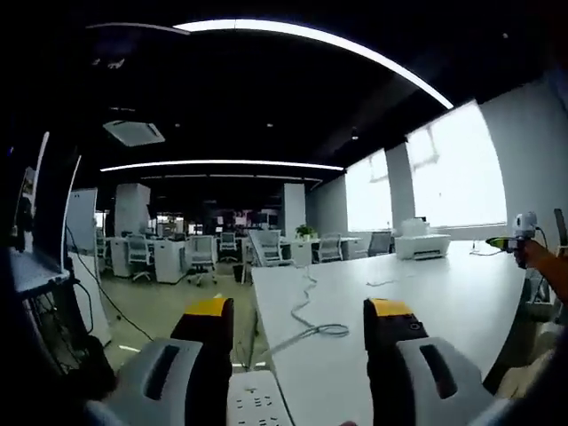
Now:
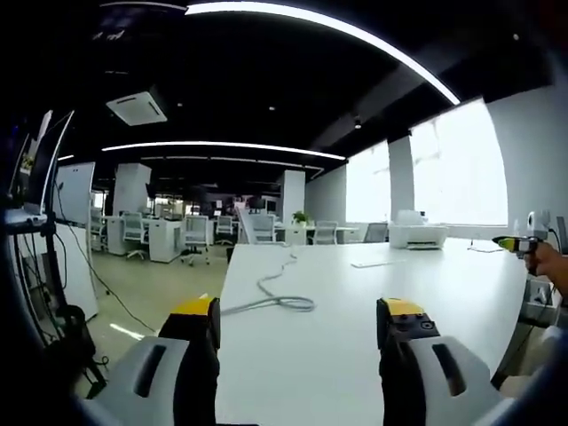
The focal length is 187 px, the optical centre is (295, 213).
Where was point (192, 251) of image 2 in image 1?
[198, 271]
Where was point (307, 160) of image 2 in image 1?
[306, 172]
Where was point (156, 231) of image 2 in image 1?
[161, 252]
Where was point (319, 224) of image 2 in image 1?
[323, 236]
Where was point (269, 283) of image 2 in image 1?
[302, 312]
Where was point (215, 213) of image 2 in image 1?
[216, 229]
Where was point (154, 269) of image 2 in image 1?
[162, 290]
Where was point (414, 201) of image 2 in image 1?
[414, 206]
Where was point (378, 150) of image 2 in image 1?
[376, 158]
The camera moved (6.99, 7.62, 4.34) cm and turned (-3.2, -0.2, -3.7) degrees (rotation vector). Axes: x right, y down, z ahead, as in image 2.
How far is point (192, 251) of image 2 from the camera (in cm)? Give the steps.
Same point in image 1: (198, 271)
Lens distortion: too large to triangulate
Depth by eye: about 362.9 cm
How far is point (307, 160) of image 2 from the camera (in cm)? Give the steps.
Same point in image 1: (306, 172)
Lens distortion: small
Corrected for the turn = (306, 172) rotated by (3.2, 0.2, 3.7) degrees = (310, 162)
Disparity in x = 310 - 307 = 3 px, too small to triangulate
Depth by eye: about 550.1 cm
